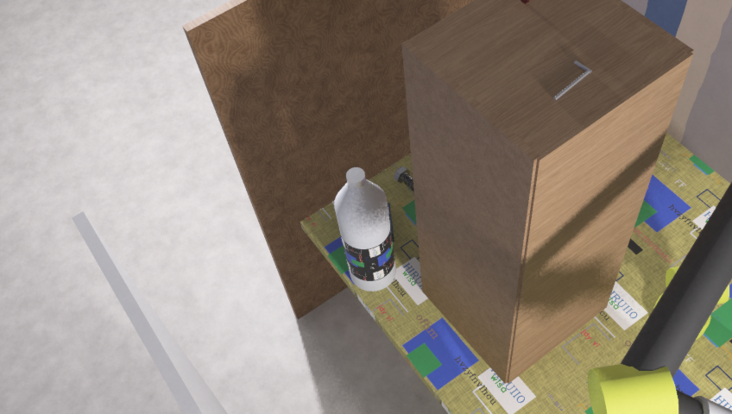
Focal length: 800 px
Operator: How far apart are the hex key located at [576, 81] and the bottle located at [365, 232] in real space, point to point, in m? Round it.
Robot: 0.5
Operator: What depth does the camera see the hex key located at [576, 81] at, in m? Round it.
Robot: 0.9
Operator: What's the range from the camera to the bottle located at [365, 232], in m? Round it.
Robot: 1.3
